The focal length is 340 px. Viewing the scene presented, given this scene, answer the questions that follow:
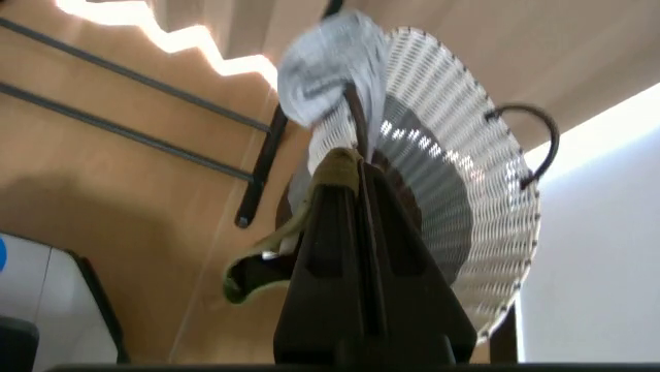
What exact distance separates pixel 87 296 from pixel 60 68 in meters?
0.551

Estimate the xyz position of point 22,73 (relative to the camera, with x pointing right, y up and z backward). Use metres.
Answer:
(-0.652, 0.242, -0.699)

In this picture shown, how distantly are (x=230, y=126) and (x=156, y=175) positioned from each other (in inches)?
8.19

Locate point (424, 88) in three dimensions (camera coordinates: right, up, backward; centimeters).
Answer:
(18.5, 19.4, -65.6)

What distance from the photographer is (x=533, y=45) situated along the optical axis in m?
0.749

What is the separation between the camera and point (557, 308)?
0.777 metres

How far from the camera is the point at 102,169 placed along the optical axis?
2.266ft

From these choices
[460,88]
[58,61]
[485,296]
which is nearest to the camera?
[485,296]

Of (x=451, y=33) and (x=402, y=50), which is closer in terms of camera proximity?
(x=402, y=50)

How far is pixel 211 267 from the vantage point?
703mm

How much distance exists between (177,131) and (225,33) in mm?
291

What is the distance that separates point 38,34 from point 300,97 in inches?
28.35

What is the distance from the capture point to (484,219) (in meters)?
0.580

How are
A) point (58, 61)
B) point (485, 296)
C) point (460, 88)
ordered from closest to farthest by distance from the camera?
point (485, 296)
point (460, 88)
point (58, 61)

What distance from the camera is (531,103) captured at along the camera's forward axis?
2.808 ft

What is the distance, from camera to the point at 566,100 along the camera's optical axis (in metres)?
0.831

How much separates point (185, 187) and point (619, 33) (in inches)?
37.97

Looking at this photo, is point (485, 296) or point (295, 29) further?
point (295, 29)

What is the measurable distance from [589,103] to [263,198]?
0.819 meters

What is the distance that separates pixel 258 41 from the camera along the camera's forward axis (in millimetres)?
896

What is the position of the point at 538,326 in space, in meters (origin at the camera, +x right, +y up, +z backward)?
(0.501, -0.330, -0.803)

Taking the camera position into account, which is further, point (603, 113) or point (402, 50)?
point (603, 113)

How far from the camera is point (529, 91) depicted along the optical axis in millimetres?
837
